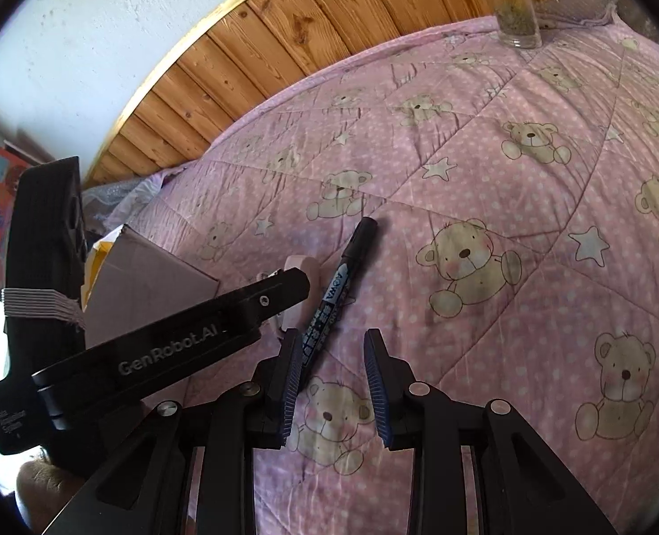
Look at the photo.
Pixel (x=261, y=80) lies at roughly 0.41 m from the camera.
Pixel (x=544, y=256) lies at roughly 0.12 m from the camera.
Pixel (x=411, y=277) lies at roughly 0.17 m from the camera.
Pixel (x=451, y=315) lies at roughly 0.14 m from the camera.
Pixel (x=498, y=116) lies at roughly 0.18 m from the camera.
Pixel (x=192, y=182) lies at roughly 0.48 m from the camera.
